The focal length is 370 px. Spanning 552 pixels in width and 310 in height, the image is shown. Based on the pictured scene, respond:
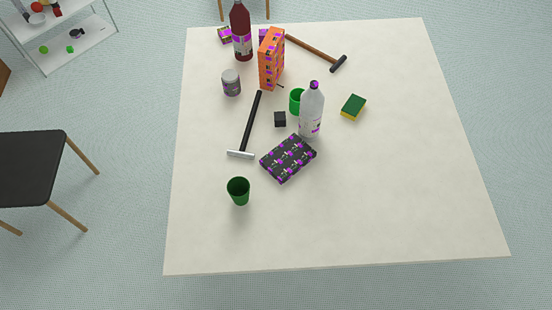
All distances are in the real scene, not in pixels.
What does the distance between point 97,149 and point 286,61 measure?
1.49 m

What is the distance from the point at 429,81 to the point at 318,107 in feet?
2.18

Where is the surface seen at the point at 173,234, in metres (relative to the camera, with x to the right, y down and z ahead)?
(-0.366, 0.285, 1.329)

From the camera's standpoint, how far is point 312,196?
139.9cm

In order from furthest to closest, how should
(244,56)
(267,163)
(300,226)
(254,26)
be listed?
1. (254,26)
2. (244,56)
3. (267,163)
4. (300,226)

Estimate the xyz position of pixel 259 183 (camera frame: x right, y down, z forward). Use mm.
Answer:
(-63, 110, 1429)

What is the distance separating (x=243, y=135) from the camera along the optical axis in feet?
4.99

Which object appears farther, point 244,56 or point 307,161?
point 244,56

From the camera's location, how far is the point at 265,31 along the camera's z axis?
5.775 ft

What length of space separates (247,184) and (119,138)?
5.049ft

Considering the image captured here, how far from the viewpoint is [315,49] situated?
1756 mm

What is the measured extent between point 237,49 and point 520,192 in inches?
75.41

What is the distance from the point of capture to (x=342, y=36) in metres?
1.83

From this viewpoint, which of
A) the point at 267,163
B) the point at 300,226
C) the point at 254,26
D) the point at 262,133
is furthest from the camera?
the point at 254,26

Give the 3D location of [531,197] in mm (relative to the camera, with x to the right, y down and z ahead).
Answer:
(1558, 261, 2267)

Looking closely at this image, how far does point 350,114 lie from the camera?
5.087 ft

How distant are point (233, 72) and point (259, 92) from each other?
143 millimetres

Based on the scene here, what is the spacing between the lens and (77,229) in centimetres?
219.4

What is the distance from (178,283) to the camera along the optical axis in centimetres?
203.3

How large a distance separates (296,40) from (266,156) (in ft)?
2.19

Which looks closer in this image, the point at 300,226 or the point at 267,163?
the point at 300,226

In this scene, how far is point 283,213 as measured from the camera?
1.36 metres
